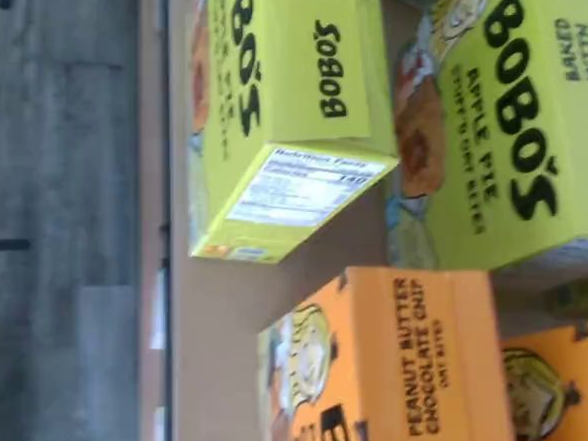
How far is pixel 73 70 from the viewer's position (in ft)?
3.68

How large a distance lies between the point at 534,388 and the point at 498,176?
0.287ft

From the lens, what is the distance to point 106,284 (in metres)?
1.00

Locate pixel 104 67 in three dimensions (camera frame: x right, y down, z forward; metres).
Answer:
(-0.353, -0.283, 1.137)

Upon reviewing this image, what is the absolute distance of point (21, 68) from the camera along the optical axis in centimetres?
109.7

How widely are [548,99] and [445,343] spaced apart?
108 mm

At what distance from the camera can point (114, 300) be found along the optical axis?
999 mm

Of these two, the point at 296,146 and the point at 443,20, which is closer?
the point at 296,146

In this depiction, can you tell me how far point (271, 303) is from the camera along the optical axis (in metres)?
0.33

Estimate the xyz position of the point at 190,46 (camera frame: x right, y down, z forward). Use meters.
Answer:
(-0.058, -0.097, 0.341)

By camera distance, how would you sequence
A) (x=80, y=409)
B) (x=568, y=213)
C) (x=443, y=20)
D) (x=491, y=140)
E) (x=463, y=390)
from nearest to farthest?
(x=463, y=390) → (x=568, y=213) → (x=491, y=140) → (x=443, y=20) → (x=80, y=409)

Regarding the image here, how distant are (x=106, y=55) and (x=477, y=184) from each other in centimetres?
102.0

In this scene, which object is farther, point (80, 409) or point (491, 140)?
point (80, 409)

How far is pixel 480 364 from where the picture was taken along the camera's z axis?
0.614ft

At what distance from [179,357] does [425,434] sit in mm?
166

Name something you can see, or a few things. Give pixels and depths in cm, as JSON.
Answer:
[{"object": "lime-green boxes", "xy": [295, 129], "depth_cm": 19.6}]

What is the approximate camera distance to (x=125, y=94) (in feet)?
3.70

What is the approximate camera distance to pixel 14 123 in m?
1.06
